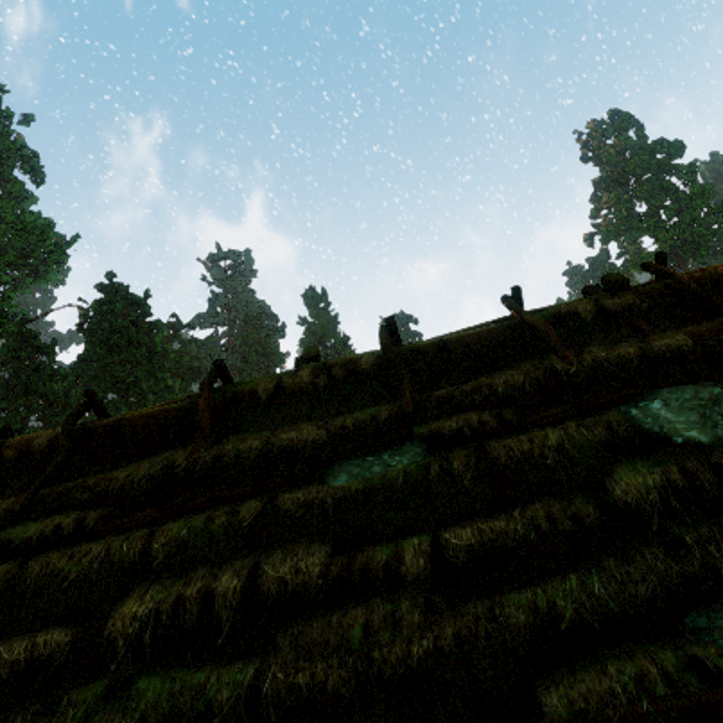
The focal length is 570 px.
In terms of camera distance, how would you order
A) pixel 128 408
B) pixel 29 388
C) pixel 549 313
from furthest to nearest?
pixel 128 408
pixel 29 388
pixel 549 313

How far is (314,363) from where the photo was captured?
716 centimetres

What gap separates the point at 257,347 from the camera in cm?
6609

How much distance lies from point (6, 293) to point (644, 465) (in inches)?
1854

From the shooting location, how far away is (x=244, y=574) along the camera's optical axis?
445 cm

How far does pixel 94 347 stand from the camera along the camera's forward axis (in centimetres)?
4882

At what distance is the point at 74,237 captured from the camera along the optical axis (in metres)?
56.4

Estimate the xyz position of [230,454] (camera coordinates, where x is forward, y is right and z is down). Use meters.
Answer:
(6.00, -1.29, 0.91)

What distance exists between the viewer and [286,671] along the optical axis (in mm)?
3706

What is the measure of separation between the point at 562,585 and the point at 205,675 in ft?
7.47

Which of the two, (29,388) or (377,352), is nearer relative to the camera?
(377,352)

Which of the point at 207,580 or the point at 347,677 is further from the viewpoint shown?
the point at 207,580

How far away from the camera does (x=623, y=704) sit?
9.31ft

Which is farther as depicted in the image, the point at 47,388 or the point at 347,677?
the point at 47,388

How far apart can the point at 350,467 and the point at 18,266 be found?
206 ft

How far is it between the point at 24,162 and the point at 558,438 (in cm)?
7555

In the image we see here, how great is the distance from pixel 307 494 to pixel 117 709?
189cm

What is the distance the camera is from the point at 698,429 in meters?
4.31

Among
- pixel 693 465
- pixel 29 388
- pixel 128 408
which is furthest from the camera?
pixel 128 408

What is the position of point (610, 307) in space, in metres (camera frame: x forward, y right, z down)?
(6.70, 3.03, -0.66)

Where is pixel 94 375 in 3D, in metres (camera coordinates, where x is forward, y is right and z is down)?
(48.82, -21.48, 0.94)

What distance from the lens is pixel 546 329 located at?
20.9 ft

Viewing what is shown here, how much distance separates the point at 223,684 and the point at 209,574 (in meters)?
0.96
